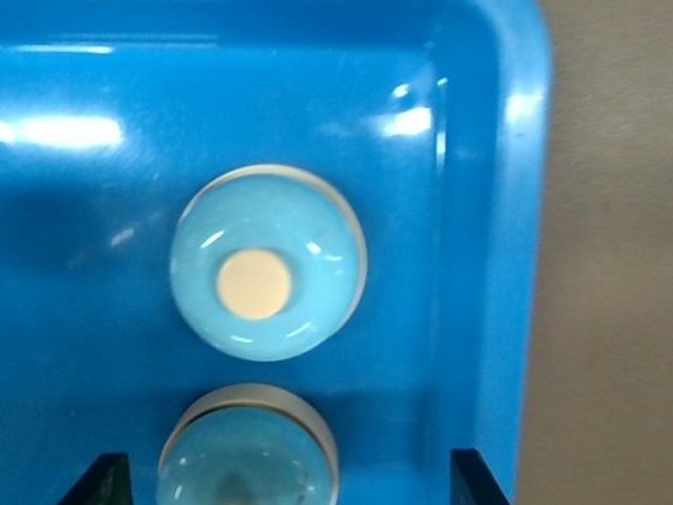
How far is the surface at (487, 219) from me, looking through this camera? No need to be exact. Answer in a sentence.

In this image, the depth of the surface at (487, 219) is roughly 16 centimetres.

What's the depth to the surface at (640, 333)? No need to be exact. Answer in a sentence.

In this image, the depth of the surface at (640, 333) is roughly 20 centimetres.

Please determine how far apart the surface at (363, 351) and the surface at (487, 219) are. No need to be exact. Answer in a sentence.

A straight line from the surface at (363, 351) to the surface at (487, 219) would be 7 centimetres long.

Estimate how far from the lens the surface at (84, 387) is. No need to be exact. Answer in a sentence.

The z-distance from the camera to the surface at (84, 387) is 20 centimetres.

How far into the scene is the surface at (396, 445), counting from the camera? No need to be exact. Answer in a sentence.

From the viewpoint of this photo, the surface at (396, 445) is 20 centimetres away.

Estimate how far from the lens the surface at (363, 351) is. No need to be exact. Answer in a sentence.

The picture puts the surface at (363, 351) at a depth of 20 centimetres.

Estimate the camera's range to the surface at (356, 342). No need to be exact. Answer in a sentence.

Relative to the camera, the surface at (356, 342) sits at a depth of 20 centimetres.

